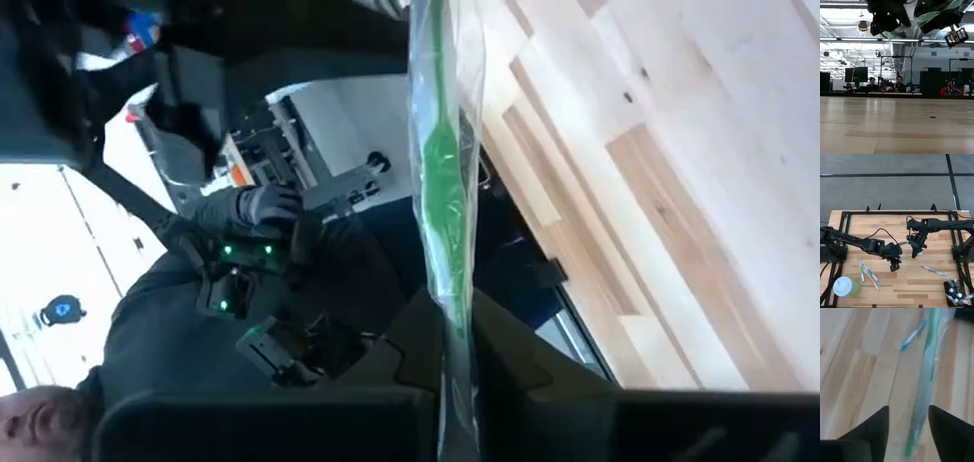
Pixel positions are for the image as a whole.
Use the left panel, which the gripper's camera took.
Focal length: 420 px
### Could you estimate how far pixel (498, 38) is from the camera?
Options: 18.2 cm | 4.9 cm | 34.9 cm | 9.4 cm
34.9 cm

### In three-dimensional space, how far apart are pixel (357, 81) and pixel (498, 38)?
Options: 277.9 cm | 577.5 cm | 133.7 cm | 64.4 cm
277.9 cm

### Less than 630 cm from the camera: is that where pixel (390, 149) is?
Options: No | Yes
Yes

